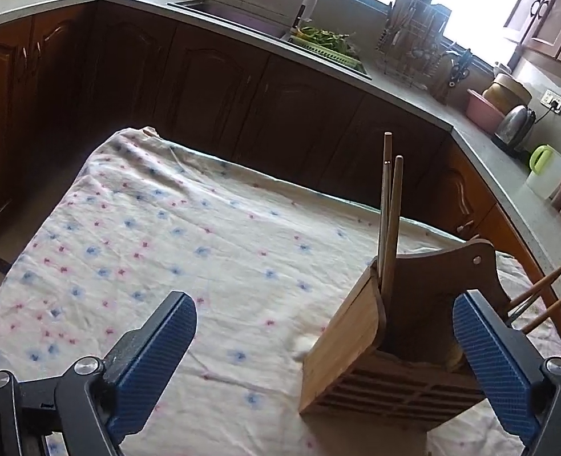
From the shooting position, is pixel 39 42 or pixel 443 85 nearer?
pixel 39 42

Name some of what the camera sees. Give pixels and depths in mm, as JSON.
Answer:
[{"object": "wrinkled white cloth", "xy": [156, 234], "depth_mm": 371}, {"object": "slatted bamboo utensil holder", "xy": [373, 354], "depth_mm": 208}]

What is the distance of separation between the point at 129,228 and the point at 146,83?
1.029 m

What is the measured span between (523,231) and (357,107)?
0.714 meters

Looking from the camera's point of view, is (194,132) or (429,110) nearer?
(429,110)

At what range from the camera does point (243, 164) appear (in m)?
1.363

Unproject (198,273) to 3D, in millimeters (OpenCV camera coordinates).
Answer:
(-84, 47, 355)

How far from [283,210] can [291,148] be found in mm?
862

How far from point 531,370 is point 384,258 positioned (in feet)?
0.494

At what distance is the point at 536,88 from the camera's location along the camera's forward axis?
1.363m

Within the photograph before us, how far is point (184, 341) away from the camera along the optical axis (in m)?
0.106

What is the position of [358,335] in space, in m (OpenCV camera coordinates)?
(0.050, 0.072, 0.224)

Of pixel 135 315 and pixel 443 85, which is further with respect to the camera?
pixel 443 85

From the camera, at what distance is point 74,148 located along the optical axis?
1.361m

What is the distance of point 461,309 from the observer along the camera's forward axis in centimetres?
10.2

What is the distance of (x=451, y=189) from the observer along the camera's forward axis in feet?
3.500

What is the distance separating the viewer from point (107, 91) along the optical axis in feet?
3.934

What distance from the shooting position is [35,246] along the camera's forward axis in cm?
29.3
